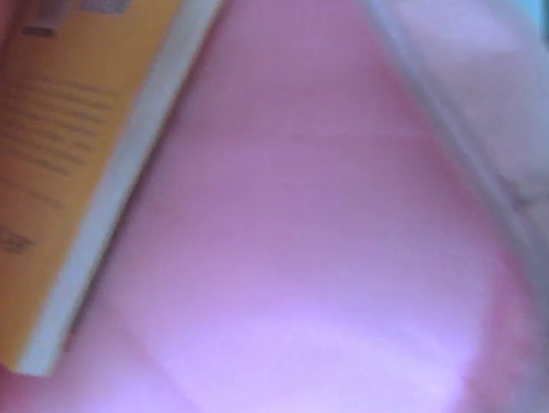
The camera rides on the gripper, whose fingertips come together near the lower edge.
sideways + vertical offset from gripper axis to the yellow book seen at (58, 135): Left by 10.8 centimetres / down by 3.8 centimetres.
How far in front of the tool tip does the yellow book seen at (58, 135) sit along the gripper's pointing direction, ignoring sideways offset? About 21.2 centimetres.
